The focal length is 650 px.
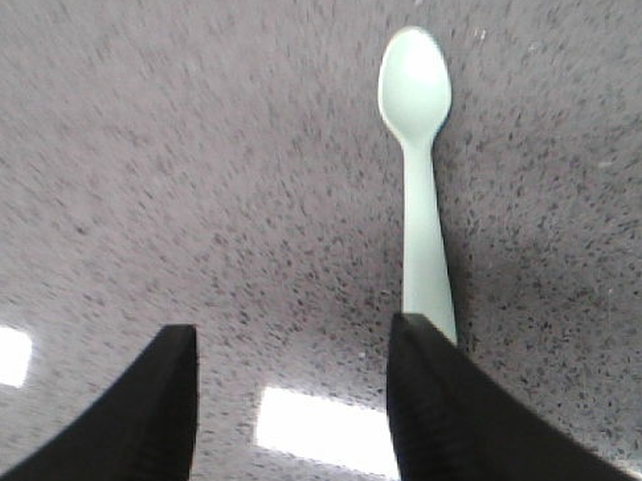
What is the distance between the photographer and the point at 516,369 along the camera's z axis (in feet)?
0.94

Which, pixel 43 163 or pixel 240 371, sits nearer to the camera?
pixel 240 371

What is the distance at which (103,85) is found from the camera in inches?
13.55

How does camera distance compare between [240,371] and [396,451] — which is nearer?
[396,451]

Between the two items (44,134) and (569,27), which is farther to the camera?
(44,134)

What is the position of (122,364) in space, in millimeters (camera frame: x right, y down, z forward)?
(-96, 60, 320)

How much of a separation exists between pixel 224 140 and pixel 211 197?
0.097 ft

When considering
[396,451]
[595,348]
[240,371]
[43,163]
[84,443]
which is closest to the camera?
[84,443]

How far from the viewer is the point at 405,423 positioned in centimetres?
11.0

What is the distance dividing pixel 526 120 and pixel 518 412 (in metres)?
0.23

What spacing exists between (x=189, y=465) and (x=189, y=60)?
264 mm

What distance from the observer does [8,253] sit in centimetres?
34.0

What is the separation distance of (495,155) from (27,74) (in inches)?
9.98

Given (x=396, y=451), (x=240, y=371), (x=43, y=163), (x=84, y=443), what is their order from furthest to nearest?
(x=43, y=163)
(x=240, y=371)
(x=396, y=451)
(x=84, y=443)

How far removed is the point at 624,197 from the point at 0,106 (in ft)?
1.04

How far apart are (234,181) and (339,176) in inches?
2.06

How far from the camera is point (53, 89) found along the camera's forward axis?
350mm

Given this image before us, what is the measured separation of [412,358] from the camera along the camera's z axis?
0.10m

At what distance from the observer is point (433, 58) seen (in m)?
0.30

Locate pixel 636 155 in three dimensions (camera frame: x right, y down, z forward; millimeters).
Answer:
(135, -37, 289)

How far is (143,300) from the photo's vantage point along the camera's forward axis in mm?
323

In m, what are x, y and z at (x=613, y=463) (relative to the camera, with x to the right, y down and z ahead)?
(0.116, 0.088, 0.276)

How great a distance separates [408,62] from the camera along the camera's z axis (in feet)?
0.98
